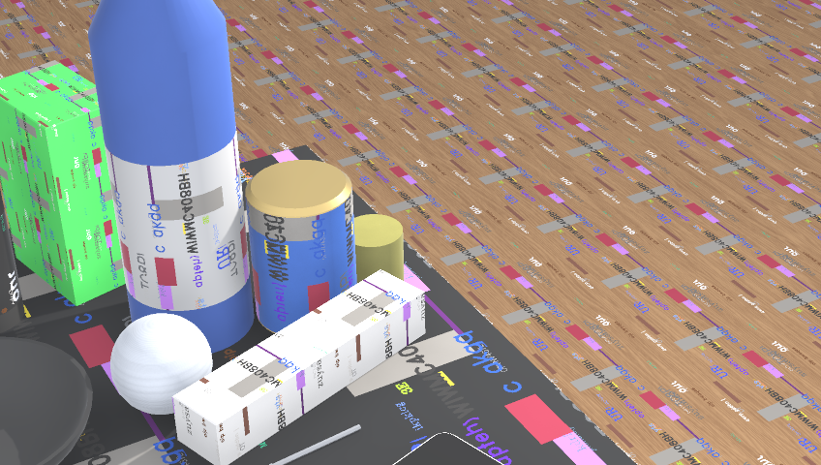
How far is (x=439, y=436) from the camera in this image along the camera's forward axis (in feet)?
3.085

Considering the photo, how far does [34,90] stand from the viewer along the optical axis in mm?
1051

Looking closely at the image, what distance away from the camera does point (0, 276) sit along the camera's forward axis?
1038 millimetres

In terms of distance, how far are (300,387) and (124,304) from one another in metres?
0.194

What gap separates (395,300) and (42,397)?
0.247m

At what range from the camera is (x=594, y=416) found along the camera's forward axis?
1.899m

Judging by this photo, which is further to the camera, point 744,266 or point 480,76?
point 480,76

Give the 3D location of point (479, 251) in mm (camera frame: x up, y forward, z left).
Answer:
(-29, 2230, -105)

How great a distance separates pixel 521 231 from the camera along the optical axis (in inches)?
89.61

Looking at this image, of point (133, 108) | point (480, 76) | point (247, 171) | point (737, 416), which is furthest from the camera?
point (480, 76)

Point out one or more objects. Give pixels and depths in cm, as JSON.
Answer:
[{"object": "box", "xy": [58, 181], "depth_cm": 102.8}, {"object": "can", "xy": [299, 238], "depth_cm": 99.3}]

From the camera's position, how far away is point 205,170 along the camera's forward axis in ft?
3.144

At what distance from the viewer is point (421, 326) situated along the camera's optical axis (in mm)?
1040

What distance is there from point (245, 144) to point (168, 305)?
1.536m

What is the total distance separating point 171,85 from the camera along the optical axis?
0.917 metres

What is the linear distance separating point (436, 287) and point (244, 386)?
0.208 metres

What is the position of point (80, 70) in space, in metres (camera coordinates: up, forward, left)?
(0.308, 2.783, 0.626)

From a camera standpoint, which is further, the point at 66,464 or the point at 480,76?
the point at 480,76
